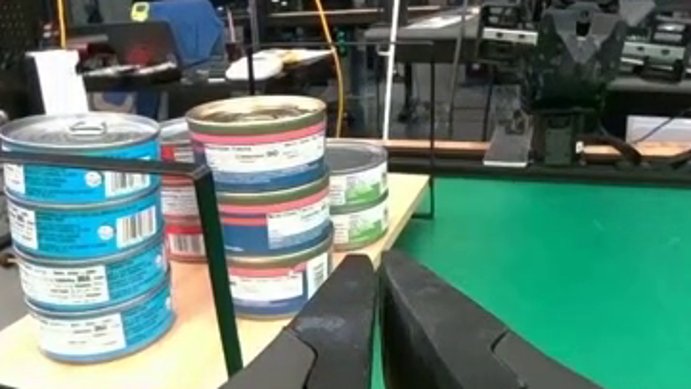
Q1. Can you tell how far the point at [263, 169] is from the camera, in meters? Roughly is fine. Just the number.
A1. 0.35

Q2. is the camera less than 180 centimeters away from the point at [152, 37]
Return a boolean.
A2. False

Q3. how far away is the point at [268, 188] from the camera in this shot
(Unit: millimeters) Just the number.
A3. 356

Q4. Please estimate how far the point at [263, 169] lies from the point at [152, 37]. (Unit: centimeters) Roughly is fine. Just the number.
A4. 215

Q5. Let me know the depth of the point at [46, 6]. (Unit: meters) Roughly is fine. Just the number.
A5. 2.11

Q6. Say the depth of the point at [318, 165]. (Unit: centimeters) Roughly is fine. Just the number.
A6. 38

